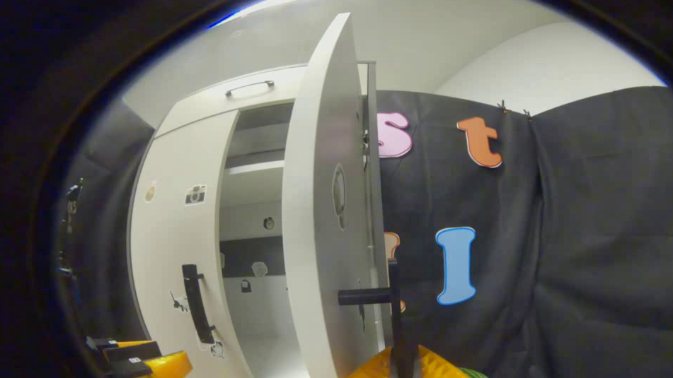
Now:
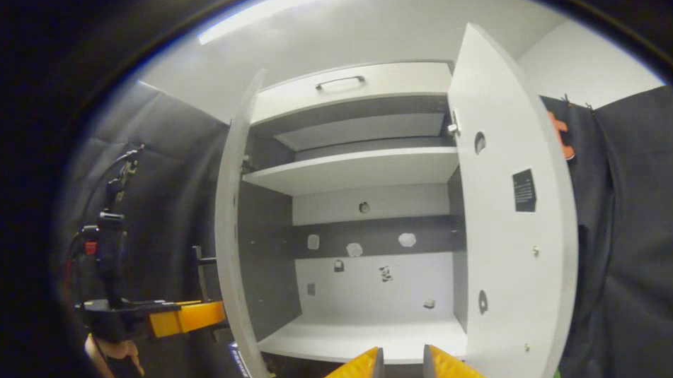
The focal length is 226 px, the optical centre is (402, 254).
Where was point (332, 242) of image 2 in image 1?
[237, 261]
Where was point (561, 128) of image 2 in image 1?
[490, 134]
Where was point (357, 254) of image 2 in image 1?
[262, 273]
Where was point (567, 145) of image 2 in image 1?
[494, 152]
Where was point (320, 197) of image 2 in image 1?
[226, 212]
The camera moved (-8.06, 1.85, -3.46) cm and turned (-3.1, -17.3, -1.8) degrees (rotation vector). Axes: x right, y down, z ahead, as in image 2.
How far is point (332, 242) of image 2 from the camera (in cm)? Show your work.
Same point in image 1: (237, 261)
Lens distortion: too large to triangulate
Estimated depth: about 69.0 cm
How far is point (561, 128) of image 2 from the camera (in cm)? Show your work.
Same point in image 1: (490, 134)
Lens distortion: too large to triangulate
Estimated depth: about 62.4 cm
